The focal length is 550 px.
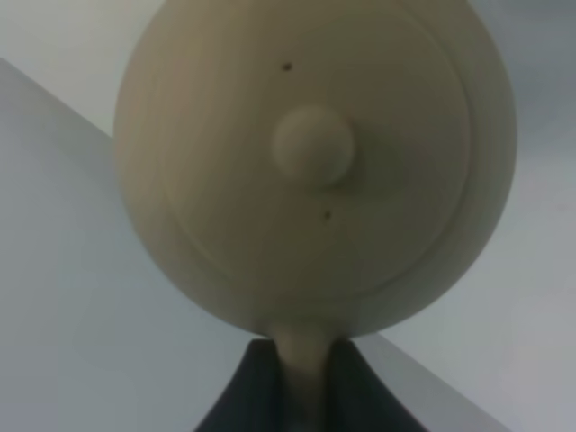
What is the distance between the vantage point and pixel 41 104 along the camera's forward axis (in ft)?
0.942

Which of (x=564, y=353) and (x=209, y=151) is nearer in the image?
(x=209, y=151)

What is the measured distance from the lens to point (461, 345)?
313 mm

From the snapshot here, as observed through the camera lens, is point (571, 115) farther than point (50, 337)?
No

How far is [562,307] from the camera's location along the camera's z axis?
0.265 metres

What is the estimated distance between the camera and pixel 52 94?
0.289 m

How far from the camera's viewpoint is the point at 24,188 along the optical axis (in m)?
0.298

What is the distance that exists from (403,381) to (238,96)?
29.8cm

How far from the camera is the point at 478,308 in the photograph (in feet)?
0.940

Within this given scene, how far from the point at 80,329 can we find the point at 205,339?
2.87 inches

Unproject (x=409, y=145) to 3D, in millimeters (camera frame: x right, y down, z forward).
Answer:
(21, -11, 92)

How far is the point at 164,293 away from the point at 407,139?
26.4 centimetres

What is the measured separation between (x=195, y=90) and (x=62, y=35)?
0.672ft

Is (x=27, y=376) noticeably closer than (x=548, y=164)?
No

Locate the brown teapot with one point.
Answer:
(315, 161)

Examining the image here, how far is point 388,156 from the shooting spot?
0.092 meters

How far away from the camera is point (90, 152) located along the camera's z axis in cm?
29.5

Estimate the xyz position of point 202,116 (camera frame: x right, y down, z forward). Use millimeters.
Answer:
(-14, -16, 90)
